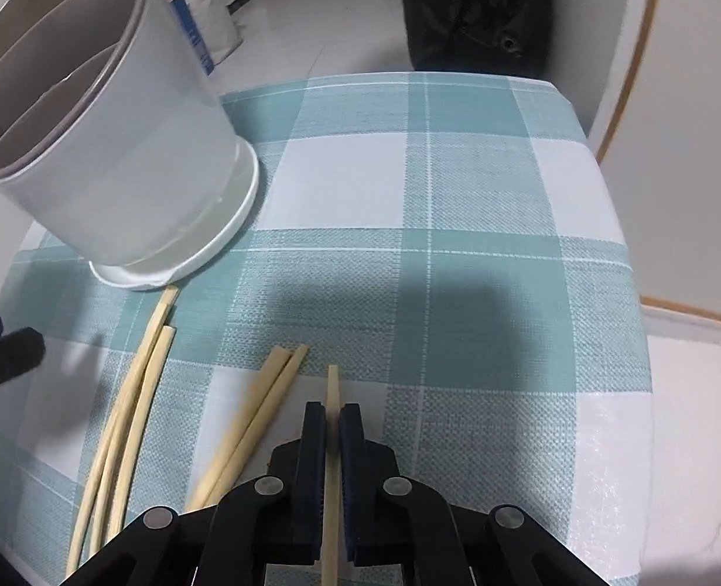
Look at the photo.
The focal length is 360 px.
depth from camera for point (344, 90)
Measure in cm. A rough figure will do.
23 cm

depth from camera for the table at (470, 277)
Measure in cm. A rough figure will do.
15 cm

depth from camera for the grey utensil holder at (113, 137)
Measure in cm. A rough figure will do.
10 cm

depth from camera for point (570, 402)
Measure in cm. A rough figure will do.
12 cm

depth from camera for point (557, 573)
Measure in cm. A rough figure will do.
4 cm

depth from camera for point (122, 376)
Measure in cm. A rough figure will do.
15 cm

